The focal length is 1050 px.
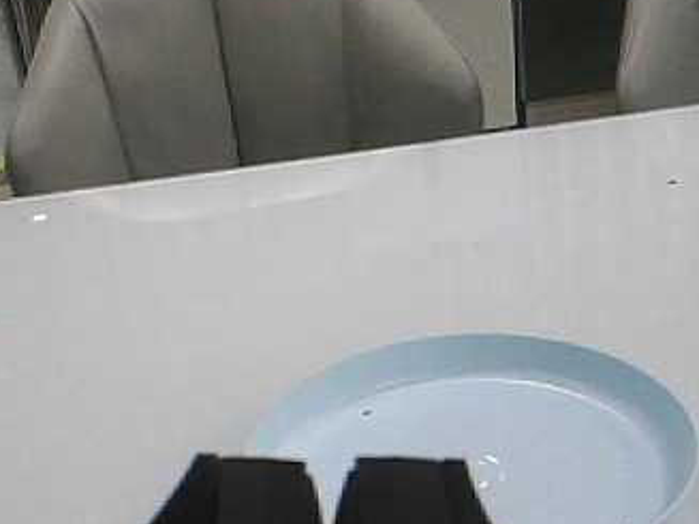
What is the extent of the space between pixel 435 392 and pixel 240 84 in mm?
740

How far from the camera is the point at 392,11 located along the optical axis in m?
1.137

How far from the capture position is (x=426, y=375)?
530mm

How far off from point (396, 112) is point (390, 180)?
30.9 cm

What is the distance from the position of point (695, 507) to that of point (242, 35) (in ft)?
2.895

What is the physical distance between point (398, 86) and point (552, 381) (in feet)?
2.178

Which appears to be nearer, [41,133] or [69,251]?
[69,251]

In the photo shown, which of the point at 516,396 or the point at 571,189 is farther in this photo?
the point at 571,189

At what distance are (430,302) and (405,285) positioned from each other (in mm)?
31

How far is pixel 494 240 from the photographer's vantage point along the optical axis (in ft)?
2.270

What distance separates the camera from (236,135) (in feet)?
3.914

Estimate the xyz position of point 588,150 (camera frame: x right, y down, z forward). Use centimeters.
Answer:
(19.3, -8.9, 85.3)

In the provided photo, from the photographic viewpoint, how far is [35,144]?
3.359 ft

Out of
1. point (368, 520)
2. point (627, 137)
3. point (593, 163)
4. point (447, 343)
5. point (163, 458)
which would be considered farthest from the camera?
point (627, 137)

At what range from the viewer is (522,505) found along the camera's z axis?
1.375ft

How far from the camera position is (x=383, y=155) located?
908 mm

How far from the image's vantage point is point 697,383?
49.3cm

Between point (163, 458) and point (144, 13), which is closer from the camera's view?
point (163, 458)

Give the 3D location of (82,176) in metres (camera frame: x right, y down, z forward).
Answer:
(-0.271, -0.087, 1.062)

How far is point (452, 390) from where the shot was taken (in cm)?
51.3

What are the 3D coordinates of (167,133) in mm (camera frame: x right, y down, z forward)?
(-200, -141, 1156)

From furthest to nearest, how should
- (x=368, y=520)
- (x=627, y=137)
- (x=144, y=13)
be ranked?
(x=144, y=13), (x=627, y=137), (x=368, y=520)

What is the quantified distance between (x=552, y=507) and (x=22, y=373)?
0.314 meters
